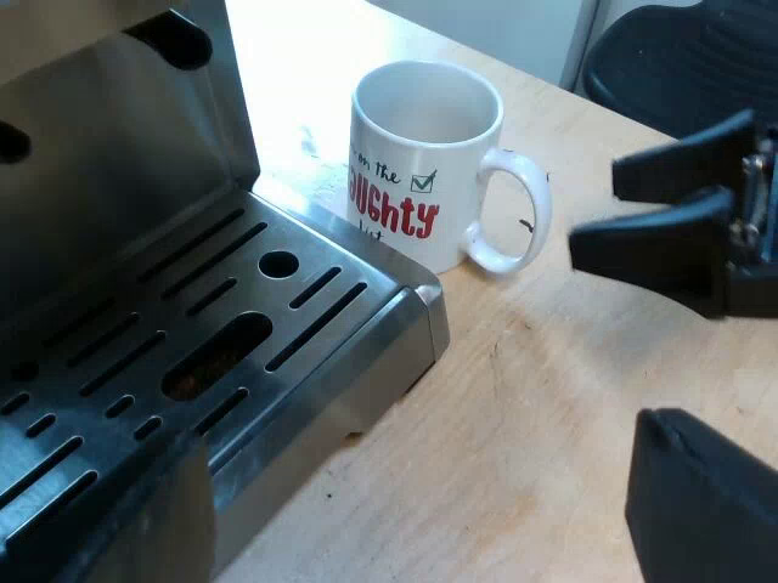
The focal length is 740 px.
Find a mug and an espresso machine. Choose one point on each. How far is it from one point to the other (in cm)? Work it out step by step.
Mug: at (419, 158), depth ≈ 36.4 cm
Espresso machine: at (122, 158), depth ≈ 31.3 cm
Offset across the image ≈ 12.7 cm
Depth offset = 36.4 − 31.3 = 5.1 cm
Straight-line distance = √(offset across the image² + depth offset²) = √(12.7² + 5.1²) = 13.7 cm
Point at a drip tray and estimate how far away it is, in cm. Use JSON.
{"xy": [304, 304], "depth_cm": 33.1}
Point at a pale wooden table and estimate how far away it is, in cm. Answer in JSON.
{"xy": [535, 401], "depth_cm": 38.0}
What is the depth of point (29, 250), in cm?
29.6
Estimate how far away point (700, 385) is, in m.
0.398
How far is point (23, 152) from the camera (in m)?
0.202
